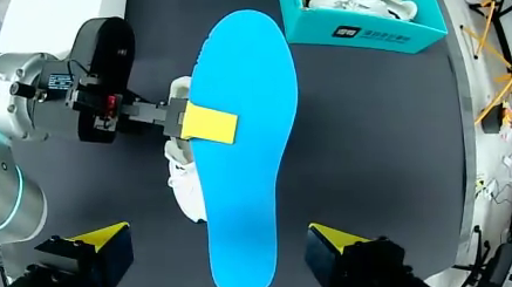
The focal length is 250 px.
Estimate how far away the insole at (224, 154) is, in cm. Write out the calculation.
Actual span ≈ 6.9 cm
Edges: (193, 154), (282, 154)
Apparent span = 282 - 193 = 89 px
Distance = focal length × actual span / apparent span = 250 × 6.9 / 89 = 19.4 cm
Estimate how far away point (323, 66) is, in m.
0.525
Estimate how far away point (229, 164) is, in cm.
18.9
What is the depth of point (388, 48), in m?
0.501
